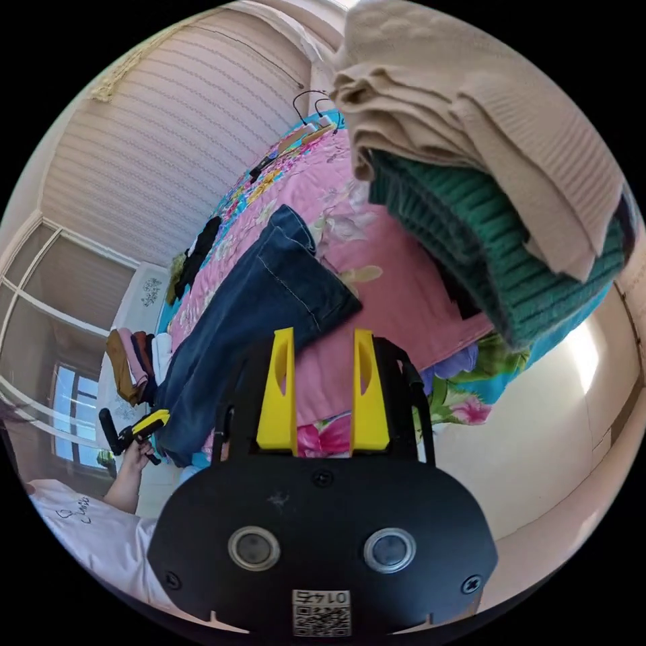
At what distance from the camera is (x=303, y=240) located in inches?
10.55

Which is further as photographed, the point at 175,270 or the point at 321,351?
the point at 175,270

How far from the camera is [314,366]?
20.2 centimetres

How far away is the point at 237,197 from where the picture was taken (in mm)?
793

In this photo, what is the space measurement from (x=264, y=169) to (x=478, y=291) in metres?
1.04

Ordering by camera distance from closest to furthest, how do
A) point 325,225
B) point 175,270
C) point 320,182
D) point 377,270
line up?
point 377,270 → point 325,225 → point 320,182 → point 175,270

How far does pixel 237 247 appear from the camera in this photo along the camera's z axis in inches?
18.30

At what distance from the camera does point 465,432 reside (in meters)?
0.42

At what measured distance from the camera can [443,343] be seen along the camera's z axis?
0.428 feet

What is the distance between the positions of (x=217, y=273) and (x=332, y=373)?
1.750 ft

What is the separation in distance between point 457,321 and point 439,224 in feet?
0.27

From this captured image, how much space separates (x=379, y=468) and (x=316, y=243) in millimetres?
270

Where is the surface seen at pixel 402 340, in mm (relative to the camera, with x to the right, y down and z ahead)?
(66, 7, 150)

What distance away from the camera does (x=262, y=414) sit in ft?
0.22

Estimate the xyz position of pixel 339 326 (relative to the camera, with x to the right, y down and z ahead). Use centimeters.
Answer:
(1.6, -0.5, 19.4)

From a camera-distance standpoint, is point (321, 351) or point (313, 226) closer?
point (321, 351)

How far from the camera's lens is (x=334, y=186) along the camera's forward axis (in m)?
0.29

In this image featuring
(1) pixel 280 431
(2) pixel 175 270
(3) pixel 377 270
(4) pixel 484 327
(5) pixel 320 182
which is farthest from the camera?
(2) pixel 175 270

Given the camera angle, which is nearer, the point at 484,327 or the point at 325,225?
the point at 484,327

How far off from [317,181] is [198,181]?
1.46 metres

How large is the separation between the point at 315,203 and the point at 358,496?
39.3 cm

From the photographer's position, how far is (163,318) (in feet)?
3.87

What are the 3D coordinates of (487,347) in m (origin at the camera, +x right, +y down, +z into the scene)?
(0.129, 0.013, 0.116)
